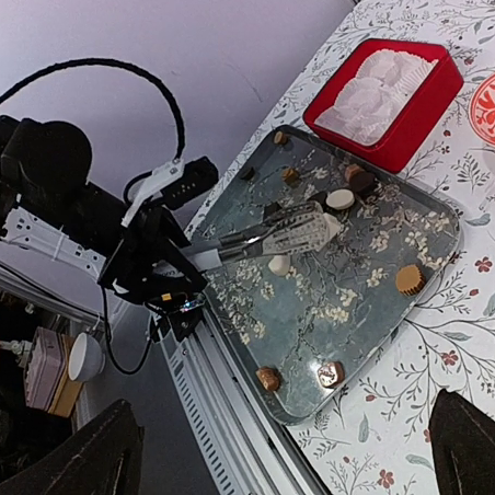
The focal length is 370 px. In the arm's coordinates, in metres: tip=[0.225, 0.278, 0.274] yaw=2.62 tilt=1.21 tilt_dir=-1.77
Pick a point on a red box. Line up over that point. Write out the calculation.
Red box: at (422, 101)
Going straight down, the gripper lands at: (488, 432)
Offset right in the image: about 0.049 m (as if seen from straight overhead; perspective puts the point's pixel left of the landing spot)
Offset up in the image: about 0.363 m
Image right, in the arm's axes = (cos(yaw), sin(yaw)) = (cos(2.62), sin(2.62)) = (-0.867, 0.498)
Image up, in the arm's axes = (-sin(yaw), cos(yaw)) = (-0.498, -0.867)
Move = offset right * image right + offset up * image up = 0.049 * (-0.867, 0.498) + 0.363 * (-0.498, -0.867) = (-0.223, -0.290) m
Goal = tip + move = (0.225, 0.278) + (-0.223, -0.290) = (0.002, -0.012) m
Distance to move = sqrt((-0.223)^2 + (-0.290)^2) = 0.366 m
Lined up before the move (within 0.02 m)? 0.366 >= 0.02, so no
